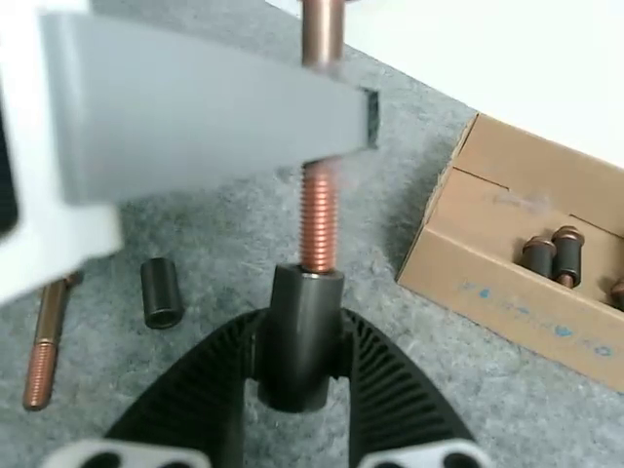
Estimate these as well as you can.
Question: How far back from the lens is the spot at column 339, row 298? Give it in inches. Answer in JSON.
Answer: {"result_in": 4.6}

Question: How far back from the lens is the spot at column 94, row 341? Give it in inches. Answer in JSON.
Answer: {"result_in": 8.4}

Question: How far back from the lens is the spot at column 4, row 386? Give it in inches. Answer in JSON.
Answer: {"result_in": 7.6}

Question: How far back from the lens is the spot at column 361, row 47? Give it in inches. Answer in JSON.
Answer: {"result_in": 19.9}

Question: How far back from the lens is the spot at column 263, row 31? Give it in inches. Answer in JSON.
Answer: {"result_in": 20.7}

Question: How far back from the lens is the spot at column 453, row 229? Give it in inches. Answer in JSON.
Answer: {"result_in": 12.7}

